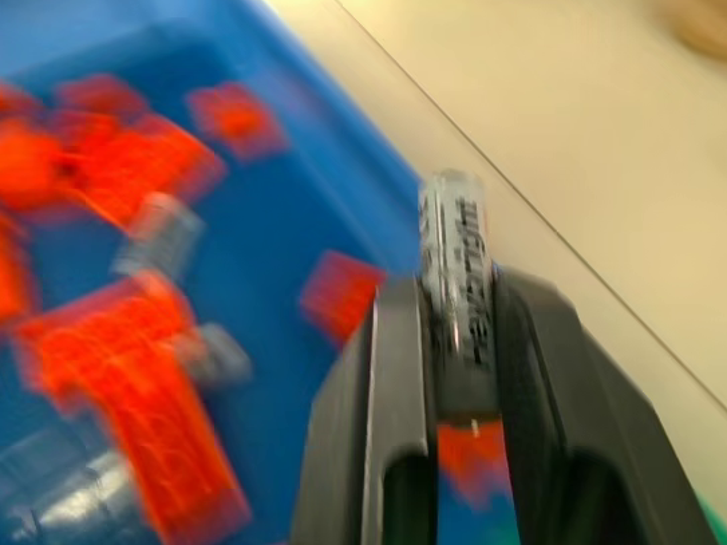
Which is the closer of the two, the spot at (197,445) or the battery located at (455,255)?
Pretty sure it's the battery located at (455,255).

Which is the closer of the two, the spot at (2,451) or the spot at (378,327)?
Pretty sure it's the spot at (378,327).

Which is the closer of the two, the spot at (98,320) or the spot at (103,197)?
Pretty sure it's the spot at (98,320).

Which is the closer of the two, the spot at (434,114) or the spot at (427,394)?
Pretty sure it's the spot at (427,394).

